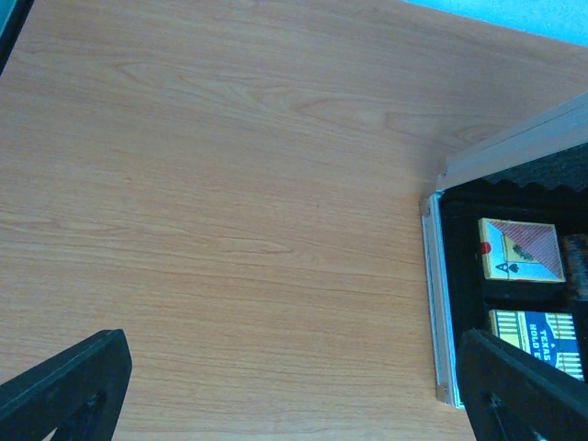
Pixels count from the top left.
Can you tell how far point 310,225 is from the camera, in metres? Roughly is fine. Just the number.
0.37
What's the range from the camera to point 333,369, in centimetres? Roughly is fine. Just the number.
34
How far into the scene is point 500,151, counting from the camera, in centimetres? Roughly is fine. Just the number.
29
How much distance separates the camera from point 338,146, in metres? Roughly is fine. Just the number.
0.41
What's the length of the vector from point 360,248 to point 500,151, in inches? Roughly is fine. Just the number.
6
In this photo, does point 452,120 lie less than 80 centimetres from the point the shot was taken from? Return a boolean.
True
